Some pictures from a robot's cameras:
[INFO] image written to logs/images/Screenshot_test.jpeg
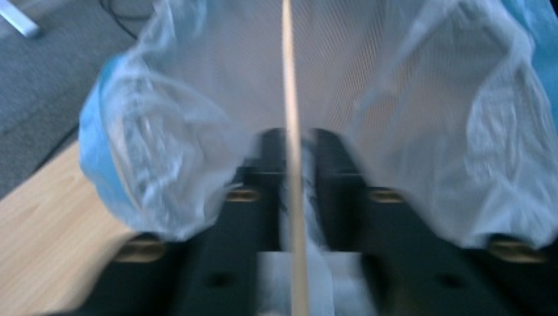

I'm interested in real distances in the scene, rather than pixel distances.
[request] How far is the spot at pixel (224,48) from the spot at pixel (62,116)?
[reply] It's about 119.4 cm.
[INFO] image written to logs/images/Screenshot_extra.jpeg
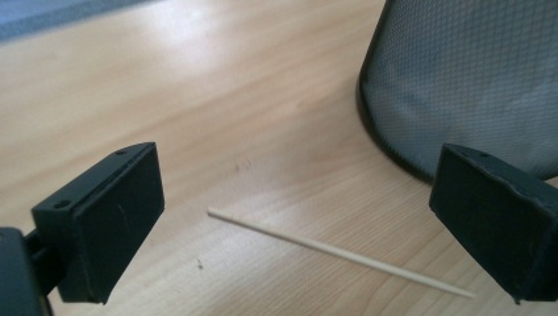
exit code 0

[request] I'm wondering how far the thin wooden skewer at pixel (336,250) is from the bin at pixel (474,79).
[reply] Close to 14.1 cm.
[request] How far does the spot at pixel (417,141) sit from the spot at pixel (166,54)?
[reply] About 25.6 cm apart.
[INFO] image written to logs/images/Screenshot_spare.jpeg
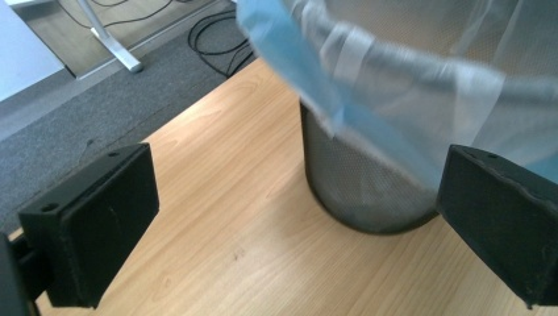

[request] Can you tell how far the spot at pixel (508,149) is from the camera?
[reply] 13.4 cm from the camera.
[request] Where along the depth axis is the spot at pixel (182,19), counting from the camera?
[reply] Around 171.1 cm.
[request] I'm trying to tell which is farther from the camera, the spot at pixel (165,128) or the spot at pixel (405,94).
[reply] I think the spot at pixel (165,128).
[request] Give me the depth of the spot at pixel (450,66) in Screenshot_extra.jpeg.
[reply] It's 16.4 cm away.
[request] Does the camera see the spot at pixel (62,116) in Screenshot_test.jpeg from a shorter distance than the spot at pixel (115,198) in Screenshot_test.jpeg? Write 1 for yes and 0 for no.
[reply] 0
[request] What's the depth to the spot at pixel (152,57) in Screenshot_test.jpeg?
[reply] 15.3 cm or so.
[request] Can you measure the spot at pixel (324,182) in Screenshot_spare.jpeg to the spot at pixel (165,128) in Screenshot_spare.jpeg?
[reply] About 28.5 cm, straight-line.
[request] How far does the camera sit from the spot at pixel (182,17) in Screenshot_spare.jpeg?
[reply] Estimated at 172.2 cm.
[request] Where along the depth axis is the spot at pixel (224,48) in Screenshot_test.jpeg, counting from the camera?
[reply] Approximately 22.0 cm.
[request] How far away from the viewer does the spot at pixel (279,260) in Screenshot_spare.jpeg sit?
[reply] The depth is 34.1 cm.
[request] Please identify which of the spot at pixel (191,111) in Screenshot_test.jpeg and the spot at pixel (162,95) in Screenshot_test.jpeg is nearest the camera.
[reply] The closer one is the spot at pixel (162,95) in Screenshot_test.jpeg.
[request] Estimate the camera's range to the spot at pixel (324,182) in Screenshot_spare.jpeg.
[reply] Roughly 31.3 cm.
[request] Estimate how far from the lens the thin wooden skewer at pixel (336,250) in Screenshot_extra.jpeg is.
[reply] Maybe 21.1 cm.
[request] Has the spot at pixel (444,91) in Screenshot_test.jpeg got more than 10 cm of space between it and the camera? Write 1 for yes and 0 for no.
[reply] 1
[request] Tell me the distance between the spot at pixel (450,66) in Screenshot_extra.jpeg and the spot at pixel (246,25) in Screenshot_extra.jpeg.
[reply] Somewhere around 23.4 cm.
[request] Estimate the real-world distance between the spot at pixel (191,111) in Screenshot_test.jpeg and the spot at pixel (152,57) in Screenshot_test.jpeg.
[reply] The distance is about 4.3 cm.
